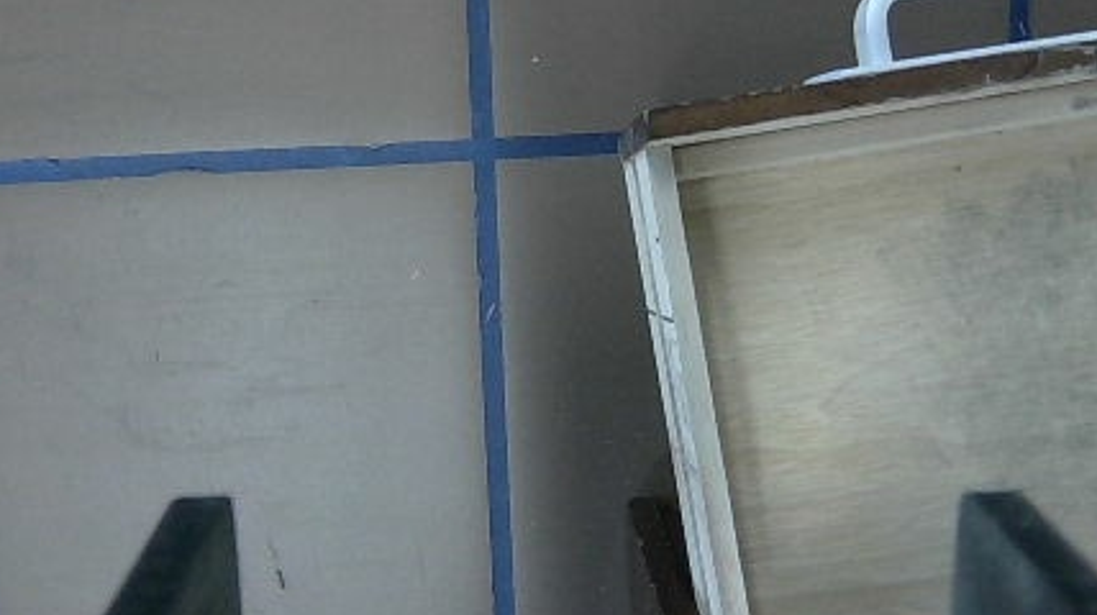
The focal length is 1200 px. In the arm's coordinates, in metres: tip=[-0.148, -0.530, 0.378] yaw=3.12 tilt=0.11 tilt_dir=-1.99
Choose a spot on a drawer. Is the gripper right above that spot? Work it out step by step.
Drawer: at (977, 375)
Where the gripper would land: (521, 212)
Offset right in the picture ≈ 0.159 m
Offset up in the picture ≈ -0.050 m
Picture right, in the arm's axes = (cos(yaw), sin(yaw)) = (cos(3.12), sin(3.12)) = (-1.000, 0.022)
Picture up, in the arm's axes = (-sin(yaw), cos(yaw)) = (-0.022, -1.000)
Move = offset right * picture right + offset up * picture up = 0.159 * (-1.000, 0.022) + (-0.050) * (-0.022, -1.000) = (-0.158, 0.053) m
Goal = tip + move = (-0.148, -0.530) + (-0.158, 0.053) = (-0.306, -0.477) m
Length of the move = sqrt((-0.158)^2 + 0.053^2) = 0.167 m
Lined up (within 0.02 m)? 0.167 >= 0.02, so no
